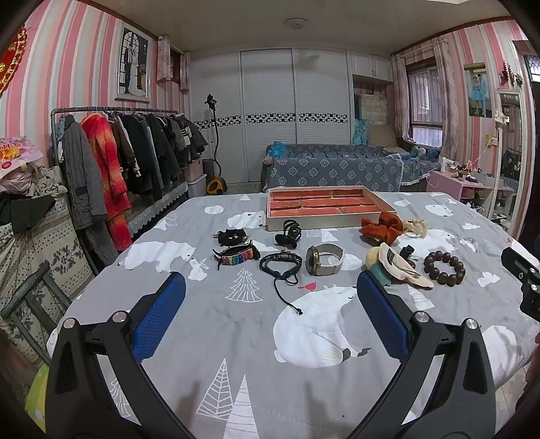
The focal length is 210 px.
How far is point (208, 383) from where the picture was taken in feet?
0.522

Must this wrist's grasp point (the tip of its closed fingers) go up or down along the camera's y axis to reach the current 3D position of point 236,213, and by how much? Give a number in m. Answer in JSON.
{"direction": "up", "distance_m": 0.040}

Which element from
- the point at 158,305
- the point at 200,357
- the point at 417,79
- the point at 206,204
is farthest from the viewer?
the point at 417,79

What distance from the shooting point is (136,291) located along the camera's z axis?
28.7 cm

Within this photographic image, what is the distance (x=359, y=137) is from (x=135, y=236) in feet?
12.465

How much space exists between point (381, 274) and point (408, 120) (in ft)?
12.660

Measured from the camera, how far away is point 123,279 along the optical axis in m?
0.310

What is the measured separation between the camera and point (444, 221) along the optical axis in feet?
1.452

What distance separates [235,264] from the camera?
0.369 m

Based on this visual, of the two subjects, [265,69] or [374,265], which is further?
[265,69]

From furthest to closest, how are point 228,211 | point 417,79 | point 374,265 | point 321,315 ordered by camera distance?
point 417,79 > point 228,211 > point 374,265 > point 321,315

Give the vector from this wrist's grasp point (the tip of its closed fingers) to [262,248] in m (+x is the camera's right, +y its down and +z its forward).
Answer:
(-0.014, 0.032, 0.286)

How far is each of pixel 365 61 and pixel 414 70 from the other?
3.250 ft

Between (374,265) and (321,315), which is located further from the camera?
(374,265)

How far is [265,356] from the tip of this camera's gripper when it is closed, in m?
0.139

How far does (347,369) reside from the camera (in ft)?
0.538

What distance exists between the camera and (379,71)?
2.895 metres

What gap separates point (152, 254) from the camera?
1.298 ft

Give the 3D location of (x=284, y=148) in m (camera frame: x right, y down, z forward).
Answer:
(0.226, -1.030, 3.108)

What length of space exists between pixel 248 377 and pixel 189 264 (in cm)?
24.7

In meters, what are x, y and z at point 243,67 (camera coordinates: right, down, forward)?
(-0.475, -2.645, 3.049)

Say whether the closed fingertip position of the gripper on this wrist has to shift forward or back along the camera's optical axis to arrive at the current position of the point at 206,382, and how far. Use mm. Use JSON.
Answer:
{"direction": "forward", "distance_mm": 30}

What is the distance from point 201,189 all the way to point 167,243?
288.9 cm

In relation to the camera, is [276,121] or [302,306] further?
[276,121]

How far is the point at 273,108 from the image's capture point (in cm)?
337.0

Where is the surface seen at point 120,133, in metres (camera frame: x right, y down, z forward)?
(-1.070, -0.588, 1.137)

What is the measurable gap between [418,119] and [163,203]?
4.241 meters
